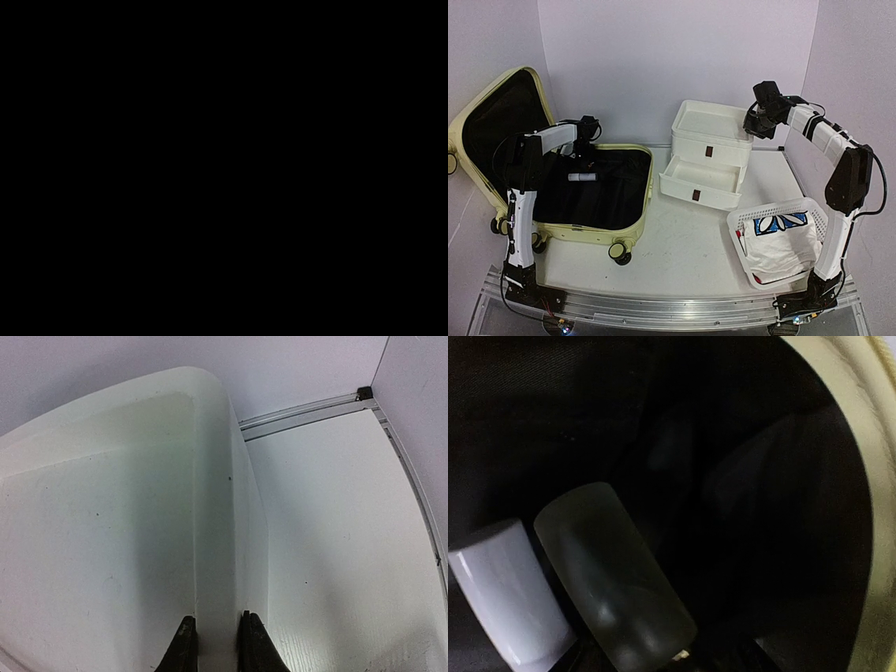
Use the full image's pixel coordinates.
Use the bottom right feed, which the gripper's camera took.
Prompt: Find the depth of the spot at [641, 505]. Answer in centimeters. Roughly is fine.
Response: about 11 cm

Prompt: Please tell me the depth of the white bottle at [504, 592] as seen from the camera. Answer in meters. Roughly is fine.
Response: about 0.07 m

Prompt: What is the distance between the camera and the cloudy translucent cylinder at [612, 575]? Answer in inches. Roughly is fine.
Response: about 3 in

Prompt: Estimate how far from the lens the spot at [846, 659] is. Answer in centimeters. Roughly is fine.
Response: about 8 cm

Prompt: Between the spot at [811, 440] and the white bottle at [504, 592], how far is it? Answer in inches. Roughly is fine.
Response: about 4 in

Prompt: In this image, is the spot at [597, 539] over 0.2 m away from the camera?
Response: no

